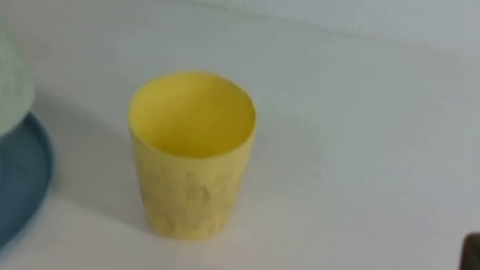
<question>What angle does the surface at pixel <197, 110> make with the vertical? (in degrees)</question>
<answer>15</answer>
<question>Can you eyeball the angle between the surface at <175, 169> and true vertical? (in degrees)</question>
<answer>3</answer>
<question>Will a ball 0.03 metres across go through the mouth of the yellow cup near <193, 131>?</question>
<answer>Yep</answer>
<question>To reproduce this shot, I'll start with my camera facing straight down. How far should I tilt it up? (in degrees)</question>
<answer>46</answer>
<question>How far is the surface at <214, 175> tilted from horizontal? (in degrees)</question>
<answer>86</answer>
